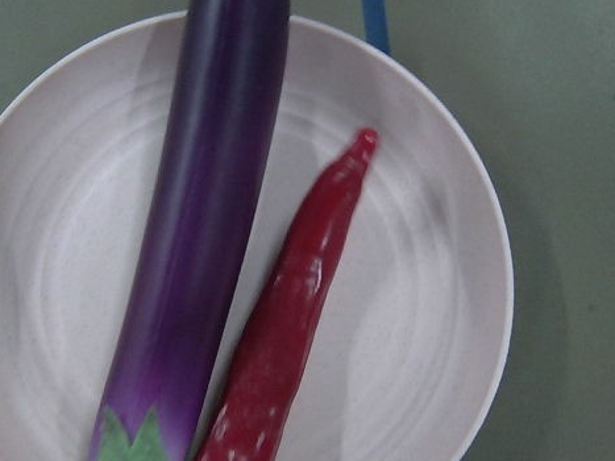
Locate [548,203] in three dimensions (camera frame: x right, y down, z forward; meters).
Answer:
(0.099, -0.011, 0.259)

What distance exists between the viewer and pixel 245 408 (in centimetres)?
23.0

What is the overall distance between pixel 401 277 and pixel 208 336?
82mm

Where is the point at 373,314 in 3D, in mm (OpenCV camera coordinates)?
(27, 34, 250)

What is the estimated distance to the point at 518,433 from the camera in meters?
0.24

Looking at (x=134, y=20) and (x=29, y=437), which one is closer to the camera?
(x=29, y=437)

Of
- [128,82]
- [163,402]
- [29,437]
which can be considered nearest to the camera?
[163,402]

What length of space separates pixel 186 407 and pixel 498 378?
11.4 cm

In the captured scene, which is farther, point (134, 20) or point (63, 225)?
point (134, 20)

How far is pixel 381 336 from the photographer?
24.8 cm

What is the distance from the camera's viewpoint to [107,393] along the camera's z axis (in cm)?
22.0

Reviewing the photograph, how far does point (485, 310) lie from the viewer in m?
0.23

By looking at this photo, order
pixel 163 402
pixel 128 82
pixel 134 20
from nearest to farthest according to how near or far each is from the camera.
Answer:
pixel 163 402, pixel 128 82, pixel 134 20

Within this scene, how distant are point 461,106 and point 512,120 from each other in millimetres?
22

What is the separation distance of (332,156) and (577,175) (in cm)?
10.2

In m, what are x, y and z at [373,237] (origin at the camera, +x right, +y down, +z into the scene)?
(0.027, 0.003, 0.255)

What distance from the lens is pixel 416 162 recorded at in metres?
0.25

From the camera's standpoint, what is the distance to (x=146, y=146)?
266mm

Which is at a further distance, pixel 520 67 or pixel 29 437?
pixel 520 67

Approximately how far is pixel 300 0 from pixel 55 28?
0.375 ft

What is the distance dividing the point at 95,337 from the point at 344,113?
0.14 metres

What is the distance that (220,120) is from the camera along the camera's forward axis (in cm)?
22.3

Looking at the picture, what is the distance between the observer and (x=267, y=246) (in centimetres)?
25.7
